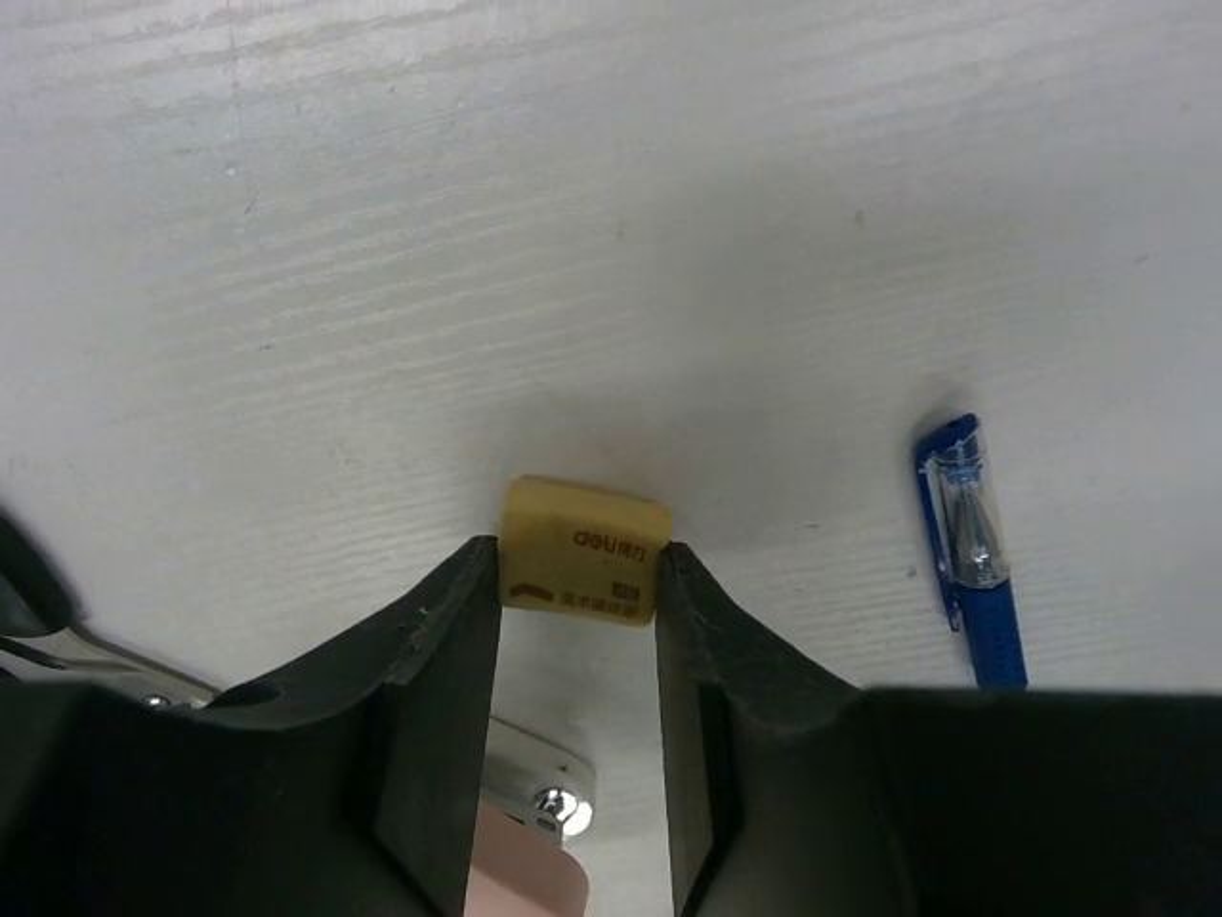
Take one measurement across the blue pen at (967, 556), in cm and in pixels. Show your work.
Real size ≈ 1.3 cm
Endpoints: (937, 563), (1002, 550)
Apparent size = √((1002 - 937)² + (563 - 550)²) = 66 px
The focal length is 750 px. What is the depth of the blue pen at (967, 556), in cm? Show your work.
Depth = focal length · real size / apparent size = 750 · 1.3 / 66 = 14.8 cm
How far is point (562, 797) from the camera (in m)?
0.17
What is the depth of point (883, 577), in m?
0.16
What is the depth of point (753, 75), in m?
0.12
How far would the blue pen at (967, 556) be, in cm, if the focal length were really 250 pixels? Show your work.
Depth = focal length · real size / apparent size = 250 · 1.3 / 66 = 4.9 cm
